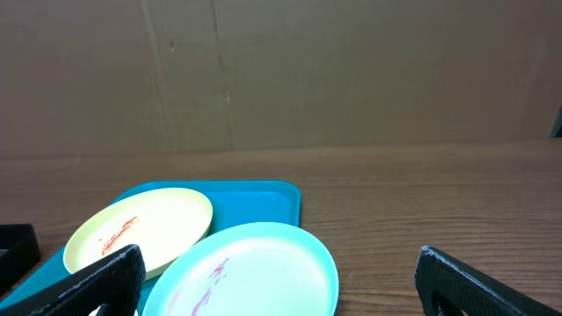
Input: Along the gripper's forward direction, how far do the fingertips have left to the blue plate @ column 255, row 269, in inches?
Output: Around 7 in.
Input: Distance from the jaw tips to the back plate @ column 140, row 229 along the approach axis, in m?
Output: Around 0.25 m.
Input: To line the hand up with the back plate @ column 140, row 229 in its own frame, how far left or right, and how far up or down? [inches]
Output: Left 8 in, then down 7 in.
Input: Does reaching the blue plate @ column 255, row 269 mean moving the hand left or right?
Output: Left.
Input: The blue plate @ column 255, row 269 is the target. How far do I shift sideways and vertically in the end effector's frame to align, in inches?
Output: Left 1 in, then down 7 in.
